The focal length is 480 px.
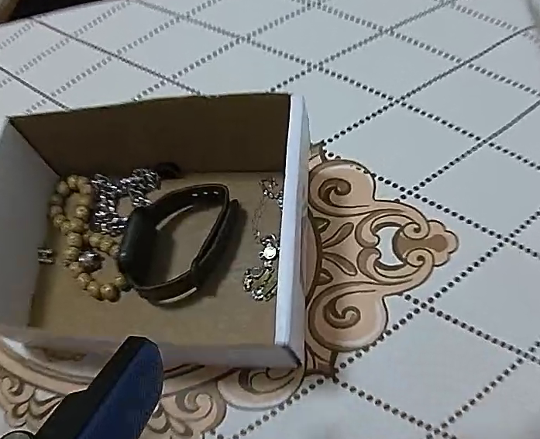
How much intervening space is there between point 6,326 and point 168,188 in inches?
5.09

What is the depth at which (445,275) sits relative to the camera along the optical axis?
24.5cm

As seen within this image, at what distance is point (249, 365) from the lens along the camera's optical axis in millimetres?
234

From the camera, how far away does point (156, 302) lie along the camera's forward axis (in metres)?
0.262

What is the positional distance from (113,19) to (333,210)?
260 mm

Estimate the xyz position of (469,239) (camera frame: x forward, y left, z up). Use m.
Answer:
(0.251, -0.111, -0.012)

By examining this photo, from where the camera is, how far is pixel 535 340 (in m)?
0.221

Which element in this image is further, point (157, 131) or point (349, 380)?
point (157, 131)

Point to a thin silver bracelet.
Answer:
(264, 252)

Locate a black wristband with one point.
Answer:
[182,243]

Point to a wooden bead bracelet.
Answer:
(75, 204)

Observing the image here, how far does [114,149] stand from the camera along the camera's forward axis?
0.272 metres

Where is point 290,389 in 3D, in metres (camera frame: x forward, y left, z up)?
(0.234, -0.009, -0.087)

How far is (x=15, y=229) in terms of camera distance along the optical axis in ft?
0.851

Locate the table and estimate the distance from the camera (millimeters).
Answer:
(439, 222), 258 millimeters

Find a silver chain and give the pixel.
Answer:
(114,189)

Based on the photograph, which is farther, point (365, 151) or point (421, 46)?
point (421, 46)

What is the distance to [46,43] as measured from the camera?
0.376 metres

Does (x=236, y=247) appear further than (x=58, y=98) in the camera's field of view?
No

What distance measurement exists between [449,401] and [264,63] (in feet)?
0.811

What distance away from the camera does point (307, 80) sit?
0.313 metres

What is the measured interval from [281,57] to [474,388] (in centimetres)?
24.7
